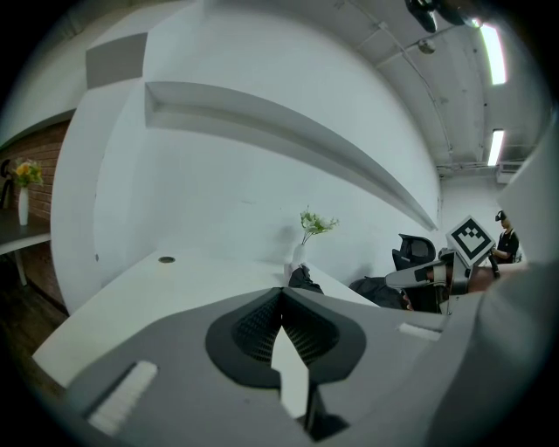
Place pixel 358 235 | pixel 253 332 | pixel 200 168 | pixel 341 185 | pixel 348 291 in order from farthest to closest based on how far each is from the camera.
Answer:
1. pixel 358 235
2. pixel 341 185
3. pixel 200 168
4. pixel 348 291
5. pixel 253 332

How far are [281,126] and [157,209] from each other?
721 mm

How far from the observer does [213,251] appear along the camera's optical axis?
571 millimetres

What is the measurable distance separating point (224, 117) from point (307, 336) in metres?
0.783

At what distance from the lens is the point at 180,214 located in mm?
502

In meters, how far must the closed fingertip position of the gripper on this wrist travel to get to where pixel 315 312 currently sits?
0.044

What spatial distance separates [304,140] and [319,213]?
1.425 ft

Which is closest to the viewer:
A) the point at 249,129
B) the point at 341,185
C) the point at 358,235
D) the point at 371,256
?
the point at 249,129

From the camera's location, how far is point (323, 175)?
0.739m

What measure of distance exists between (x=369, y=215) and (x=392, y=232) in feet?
1.817

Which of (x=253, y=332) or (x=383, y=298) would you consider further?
(x=383, y=298)

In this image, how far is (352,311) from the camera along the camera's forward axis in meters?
0.064

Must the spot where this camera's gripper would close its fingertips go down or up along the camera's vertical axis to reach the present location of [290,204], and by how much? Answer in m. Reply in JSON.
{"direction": "up", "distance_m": 0.149}

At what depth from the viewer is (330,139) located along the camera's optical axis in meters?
0.620

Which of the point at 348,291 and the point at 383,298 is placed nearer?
the point at 348,291

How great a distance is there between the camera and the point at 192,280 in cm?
35.2

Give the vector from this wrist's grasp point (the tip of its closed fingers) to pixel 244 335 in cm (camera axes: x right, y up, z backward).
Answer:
(-2.7, -0.9, 5.2)

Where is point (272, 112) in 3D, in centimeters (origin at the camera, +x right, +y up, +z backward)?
(-3.1, 50.7, -49.7)

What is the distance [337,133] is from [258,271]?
767mm

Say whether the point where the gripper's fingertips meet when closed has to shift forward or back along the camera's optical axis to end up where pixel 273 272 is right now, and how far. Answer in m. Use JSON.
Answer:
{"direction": "forward", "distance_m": 0.436}

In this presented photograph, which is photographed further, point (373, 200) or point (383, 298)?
point (373, 200)

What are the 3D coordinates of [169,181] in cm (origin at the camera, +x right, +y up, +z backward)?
(-47.7, 18.3, -46.6)

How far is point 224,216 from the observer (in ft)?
1.887

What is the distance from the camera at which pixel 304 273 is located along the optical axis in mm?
432

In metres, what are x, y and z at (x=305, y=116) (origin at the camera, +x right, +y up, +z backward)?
(0.119, 0.482, -0.495)

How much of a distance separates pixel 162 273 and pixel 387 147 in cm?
147.3

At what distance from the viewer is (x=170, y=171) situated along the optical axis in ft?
1.516
